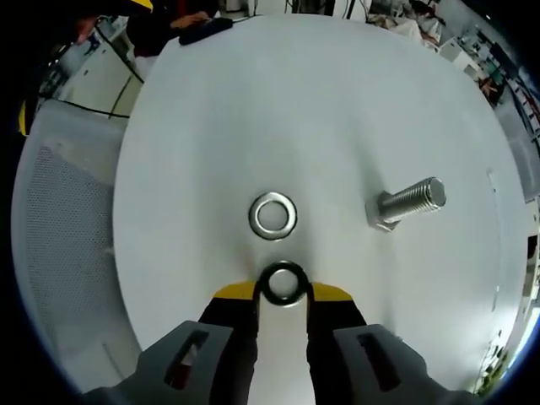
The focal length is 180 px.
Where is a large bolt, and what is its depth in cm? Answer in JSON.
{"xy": [424, 196], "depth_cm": 7.2}
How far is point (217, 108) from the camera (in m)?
0.156
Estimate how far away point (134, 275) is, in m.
0.123
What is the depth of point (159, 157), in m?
0.147
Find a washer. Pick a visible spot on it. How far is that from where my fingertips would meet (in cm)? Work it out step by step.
Where the fingertips would meet: pixel (281, 288), depth ≈ 12.5 cm
Washer: pixel (268, 197), depth ≈ 13.6 cm
Forward = object depth − fingertip depth = 13.6 − 12.5 = 1.1 cm
Right of the fingertips ≈ -1.0 cm
Down from the fingertips ≈ -6.8 cm
Distance = √(forward² + right² + down²) = √(1.1² + (-1.0)² + (-6.8)²) = 7.0 cm
